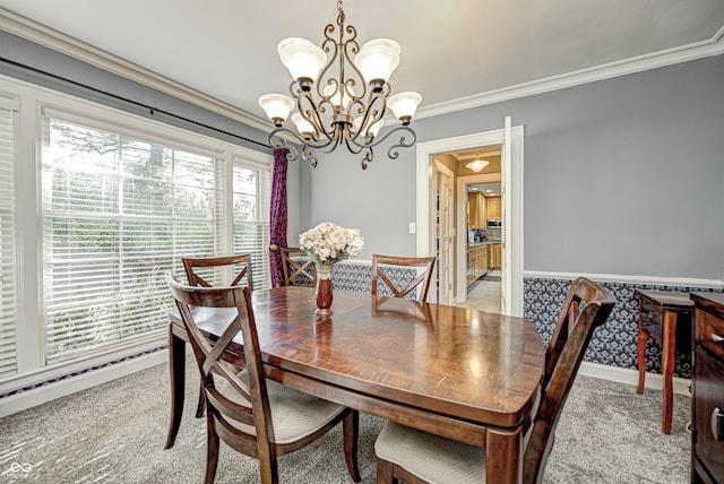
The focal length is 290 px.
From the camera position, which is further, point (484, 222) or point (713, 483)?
point (484, 222)

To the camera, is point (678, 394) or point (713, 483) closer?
point (713, 483)

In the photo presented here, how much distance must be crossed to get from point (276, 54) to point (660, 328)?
3369 millimetres

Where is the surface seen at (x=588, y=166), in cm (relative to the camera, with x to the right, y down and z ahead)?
(196, -65, 252)

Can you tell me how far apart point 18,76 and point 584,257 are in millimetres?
4414

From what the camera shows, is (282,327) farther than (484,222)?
No

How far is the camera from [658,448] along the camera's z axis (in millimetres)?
1609

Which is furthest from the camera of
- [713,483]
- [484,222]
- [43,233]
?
[484,222]

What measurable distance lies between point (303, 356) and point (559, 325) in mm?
959

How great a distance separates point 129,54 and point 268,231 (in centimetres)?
206

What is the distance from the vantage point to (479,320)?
55.9 inches

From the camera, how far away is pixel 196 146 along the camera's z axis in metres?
2.93

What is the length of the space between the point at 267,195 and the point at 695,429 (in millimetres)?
3879

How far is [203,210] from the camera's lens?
119 inches

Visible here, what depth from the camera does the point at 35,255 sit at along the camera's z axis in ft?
6.55

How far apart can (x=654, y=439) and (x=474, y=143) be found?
2581mm

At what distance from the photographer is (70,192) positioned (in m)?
2.16

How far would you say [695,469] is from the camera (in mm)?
1250

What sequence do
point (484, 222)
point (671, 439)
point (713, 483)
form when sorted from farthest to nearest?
point (484, 222), point (671, 439), point (713, 483)

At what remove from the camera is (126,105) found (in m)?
2.42

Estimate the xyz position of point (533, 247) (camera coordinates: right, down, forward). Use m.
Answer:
(1.59, 0.05, 2.71)

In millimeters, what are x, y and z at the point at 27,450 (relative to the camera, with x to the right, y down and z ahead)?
(-1796, 1122, 1568)

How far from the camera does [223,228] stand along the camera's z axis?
3.18 meters
